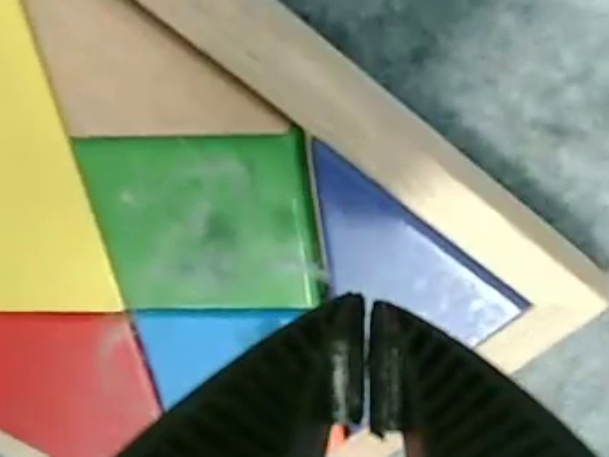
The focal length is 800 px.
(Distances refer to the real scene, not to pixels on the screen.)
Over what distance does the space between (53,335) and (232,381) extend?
6.7cm

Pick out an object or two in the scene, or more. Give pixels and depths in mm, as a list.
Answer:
- tray (369, 140): 122 mm
- green square (199, 220): 139 mm
- wood-coloured triangle (138, 71): 125 mm

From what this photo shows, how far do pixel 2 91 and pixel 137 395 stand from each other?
0.064 meters

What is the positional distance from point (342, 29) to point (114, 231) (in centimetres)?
5.4

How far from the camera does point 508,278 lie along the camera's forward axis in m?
0.133

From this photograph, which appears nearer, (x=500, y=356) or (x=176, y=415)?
(x=176, y=415)

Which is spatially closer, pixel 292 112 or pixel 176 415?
pixel 176 415

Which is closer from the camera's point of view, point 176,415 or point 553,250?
point 176,415

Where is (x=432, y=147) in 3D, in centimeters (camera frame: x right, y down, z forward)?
(2.0, -1.3, 12.3)

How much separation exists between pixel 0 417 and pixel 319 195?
0.088m

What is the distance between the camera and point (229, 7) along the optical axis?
4.44 inches

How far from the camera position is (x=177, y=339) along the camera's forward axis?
0.505ft

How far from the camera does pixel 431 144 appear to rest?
0.123m

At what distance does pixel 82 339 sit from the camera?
160 mm

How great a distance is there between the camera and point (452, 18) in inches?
4.58

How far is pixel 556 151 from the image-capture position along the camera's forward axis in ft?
0.415

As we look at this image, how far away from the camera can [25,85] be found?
12.9 centimetres

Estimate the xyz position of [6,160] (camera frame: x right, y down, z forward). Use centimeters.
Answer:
(-4.8, -1.1, 13.8)
